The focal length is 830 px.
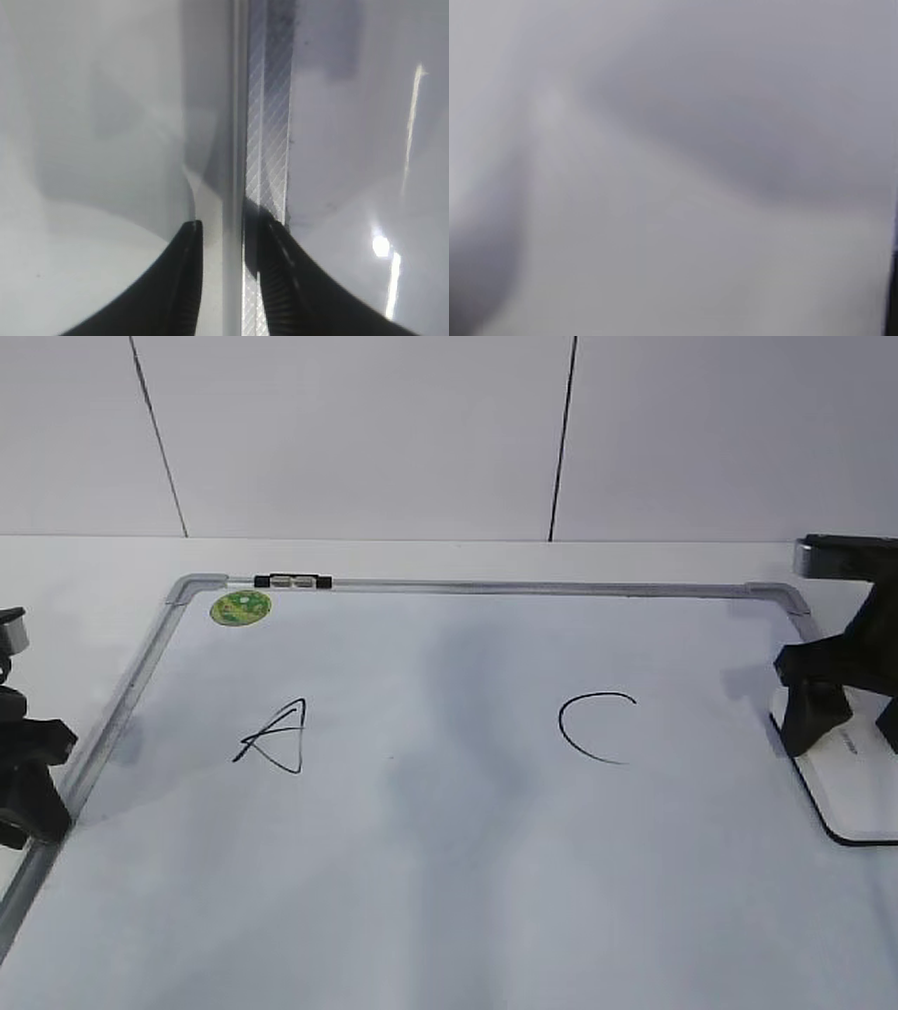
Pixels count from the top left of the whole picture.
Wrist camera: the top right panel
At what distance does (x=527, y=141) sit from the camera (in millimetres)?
105

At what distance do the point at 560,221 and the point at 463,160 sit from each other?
0.015 meters

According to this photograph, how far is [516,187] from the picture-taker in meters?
0.106

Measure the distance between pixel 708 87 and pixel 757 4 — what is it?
0.038ft

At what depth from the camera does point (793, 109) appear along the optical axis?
0.338 ft

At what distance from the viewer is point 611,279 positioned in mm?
108

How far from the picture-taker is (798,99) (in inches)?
4.04

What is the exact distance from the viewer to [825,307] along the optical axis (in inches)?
4.27

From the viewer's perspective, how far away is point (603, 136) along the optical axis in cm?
10.4

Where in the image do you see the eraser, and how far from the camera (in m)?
[664,182], 0.105 m

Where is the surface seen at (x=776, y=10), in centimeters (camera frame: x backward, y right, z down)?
(-10.0, 1.2, -1.9)

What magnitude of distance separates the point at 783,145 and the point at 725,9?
0.018 m

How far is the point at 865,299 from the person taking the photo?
0.356 feet

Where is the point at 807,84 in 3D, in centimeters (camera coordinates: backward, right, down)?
(-10.2, 1.6, -1.0)

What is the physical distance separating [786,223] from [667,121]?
0.065 ft
